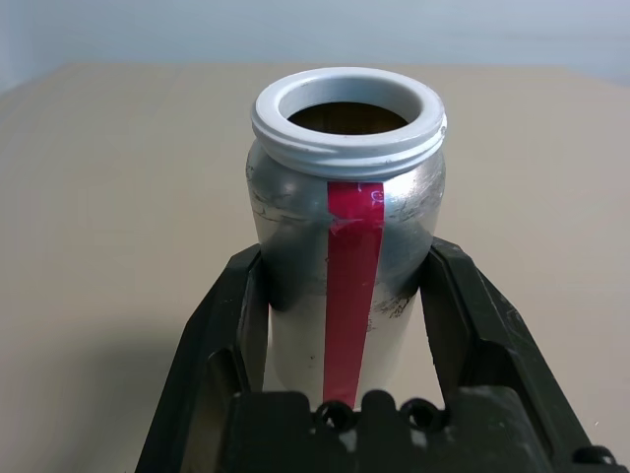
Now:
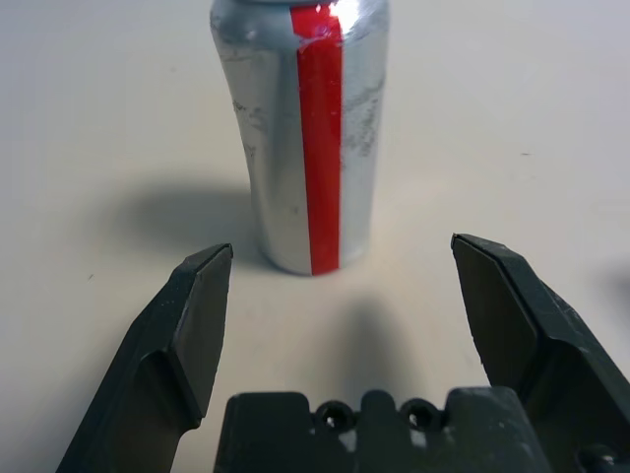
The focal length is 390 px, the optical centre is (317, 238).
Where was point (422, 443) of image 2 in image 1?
on the gripper
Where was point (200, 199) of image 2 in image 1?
hidden
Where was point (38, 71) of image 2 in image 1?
[134, 200]
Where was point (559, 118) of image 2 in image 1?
out of view
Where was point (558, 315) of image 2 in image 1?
on the gripper
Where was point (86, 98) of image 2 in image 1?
[180, 234]
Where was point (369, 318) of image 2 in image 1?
out of view
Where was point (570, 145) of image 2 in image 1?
out of view
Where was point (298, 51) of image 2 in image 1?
moved
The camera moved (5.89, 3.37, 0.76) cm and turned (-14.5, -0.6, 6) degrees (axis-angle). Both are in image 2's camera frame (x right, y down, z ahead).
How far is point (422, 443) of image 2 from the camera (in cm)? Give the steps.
Match in image 1: it moves with the camera, so can't triangulate
Depth by eye ≈ 5.7 cm
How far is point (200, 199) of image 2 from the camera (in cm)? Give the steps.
Match in image 1: hidden, so can't triangulate
Depth by eye ≈ 19.2 cm
